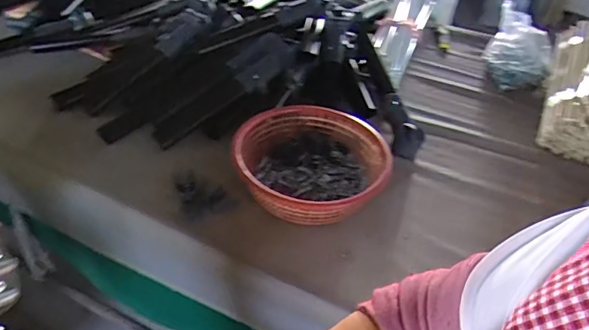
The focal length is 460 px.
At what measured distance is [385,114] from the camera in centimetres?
110.3

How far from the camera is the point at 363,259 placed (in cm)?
82.5

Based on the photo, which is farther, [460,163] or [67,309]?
[67,309]

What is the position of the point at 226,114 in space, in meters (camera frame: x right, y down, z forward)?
(-0.167, -0.125, 1.120)

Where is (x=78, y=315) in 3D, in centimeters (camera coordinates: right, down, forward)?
(-72.5, 50.5, 152.9)

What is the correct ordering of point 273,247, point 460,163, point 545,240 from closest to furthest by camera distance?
point 545,240 → point 273,247 → point 460,163

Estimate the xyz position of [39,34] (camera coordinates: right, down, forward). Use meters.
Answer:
(-0.764, -0.393, 1.365)

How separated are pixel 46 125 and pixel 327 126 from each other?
2.089ft

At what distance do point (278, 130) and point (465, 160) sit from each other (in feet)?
1.459

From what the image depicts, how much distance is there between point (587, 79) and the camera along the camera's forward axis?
3.565 ft

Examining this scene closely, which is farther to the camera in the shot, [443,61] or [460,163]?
[443,61]

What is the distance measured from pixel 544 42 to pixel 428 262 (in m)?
1.000

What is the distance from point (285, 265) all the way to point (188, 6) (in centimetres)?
80.1

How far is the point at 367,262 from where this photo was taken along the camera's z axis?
0.814 meters

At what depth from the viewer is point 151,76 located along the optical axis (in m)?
1.085

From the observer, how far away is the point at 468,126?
46.75 inches

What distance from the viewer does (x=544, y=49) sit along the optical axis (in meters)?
1.439

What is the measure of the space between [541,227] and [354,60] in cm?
94.7

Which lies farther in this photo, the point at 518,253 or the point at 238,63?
the point at 238,63

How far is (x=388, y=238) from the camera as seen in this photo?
857 millimetres

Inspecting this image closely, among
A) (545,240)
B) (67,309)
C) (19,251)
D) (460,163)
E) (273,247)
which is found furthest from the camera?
(67,309)

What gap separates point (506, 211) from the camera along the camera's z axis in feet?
3.036

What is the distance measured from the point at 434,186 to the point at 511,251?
2.295 ft
